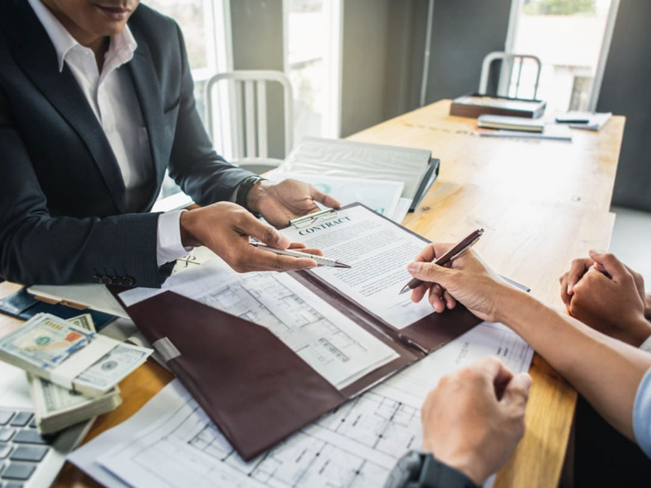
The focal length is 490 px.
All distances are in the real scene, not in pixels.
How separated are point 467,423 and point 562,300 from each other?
468 millimetres

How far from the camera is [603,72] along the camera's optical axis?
12.1ft

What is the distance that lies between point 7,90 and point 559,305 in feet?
3.61

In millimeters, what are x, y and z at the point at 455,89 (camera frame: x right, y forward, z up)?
(1149, 4340, 1364)

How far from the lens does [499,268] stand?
3.32ft

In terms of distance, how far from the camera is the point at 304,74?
152 inches

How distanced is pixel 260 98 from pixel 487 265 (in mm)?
1789

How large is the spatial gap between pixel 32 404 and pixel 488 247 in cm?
91

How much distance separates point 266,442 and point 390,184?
880 mm

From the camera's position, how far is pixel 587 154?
6.23 feet

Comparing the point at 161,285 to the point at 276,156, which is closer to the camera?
the point at 161,285

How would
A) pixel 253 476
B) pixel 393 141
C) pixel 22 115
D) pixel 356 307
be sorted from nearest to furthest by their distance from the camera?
pixel 253 476
pixel 356 307
pixel 22 115
pixel 393 141

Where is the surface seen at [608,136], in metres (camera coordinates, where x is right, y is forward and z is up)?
(1.27, 2.21, 0.48)

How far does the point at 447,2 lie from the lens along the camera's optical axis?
13.4ft

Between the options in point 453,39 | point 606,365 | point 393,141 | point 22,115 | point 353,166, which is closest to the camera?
point 606,365

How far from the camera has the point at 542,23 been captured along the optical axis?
12.8 ft

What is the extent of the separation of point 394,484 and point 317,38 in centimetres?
393

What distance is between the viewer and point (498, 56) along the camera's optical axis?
3.32m

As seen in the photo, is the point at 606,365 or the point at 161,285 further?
the point at 161,285

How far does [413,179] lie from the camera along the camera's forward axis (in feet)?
4.43

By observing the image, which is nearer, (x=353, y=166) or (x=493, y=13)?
(x=353, y=166)

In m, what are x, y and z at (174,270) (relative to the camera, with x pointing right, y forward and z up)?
(-0.27, 0.86, -0.05)

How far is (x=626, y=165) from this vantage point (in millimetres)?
3801
